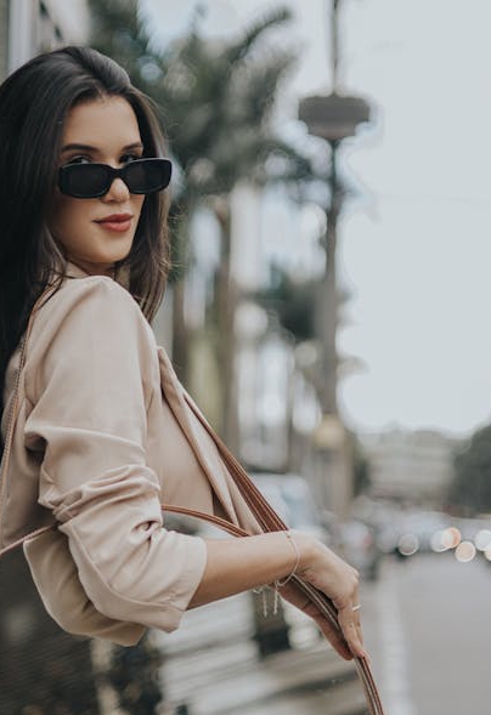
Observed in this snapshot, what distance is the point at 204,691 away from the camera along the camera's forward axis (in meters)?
1.85

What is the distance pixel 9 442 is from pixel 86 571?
7.7 inches

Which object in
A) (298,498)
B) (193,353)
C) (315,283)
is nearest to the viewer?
(298,498)

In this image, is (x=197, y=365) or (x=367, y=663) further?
(x=197, y=365)

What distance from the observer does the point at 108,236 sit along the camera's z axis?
6.57 ft

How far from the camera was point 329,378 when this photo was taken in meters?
31.1

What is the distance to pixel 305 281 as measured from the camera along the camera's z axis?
1897 inches

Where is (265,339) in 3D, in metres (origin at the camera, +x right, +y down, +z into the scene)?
(0.60, -0.54, 49.22)

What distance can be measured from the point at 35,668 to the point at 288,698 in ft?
1.05

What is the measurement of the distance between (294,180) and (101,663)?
32.9 metres

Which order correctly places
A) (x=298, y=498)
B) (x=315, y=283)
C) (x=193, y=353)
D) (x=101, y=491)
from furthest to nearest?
(x=315, y=283) > (x=193, y=353) > (x=298, y=498) > (x=101, y=491)

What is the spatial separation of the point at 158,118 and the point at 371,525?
39.3 meters

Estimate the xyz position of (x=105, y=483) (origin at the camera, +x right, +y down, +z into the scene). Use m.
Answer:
(-0.15, 0.13, 1.69)

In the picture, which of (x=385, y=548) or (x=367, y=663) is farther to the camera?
(x=385, y=548)

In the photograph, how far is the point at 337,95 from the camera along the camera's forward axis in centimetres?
2495

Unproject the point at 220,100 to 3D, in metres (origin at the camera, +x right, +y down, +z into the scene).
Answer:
(-0.46, -4.72, 30.42)

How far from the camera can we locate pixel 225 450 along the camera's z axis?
6.41 feet

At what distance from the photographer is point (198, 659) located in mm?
1848

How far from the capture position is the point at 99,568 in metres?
1.68

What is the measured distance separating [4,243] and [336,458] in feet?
97.0

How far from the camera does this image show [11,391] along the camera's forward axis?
1.89 meters

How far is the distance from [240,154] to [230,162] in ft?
1.07

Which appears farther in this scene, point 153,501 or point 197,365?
point 197,365
